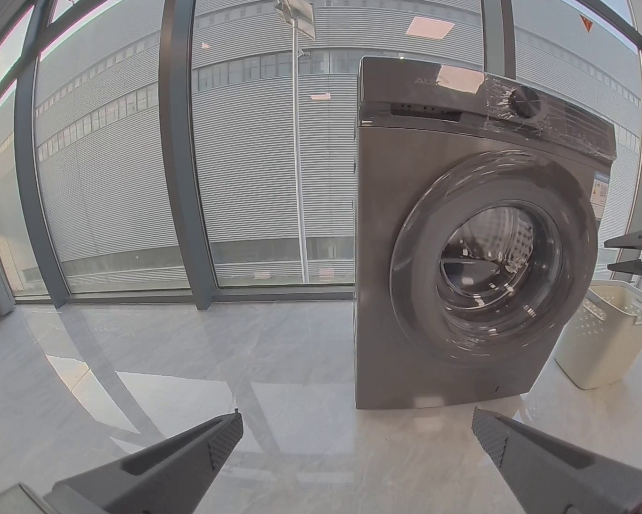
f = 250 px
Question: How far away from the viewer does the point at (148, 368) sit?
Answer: 32.9 inches

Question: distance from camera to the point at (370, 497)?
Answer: 15.1 inches

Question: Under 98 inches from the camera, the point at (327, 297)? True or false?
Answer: True

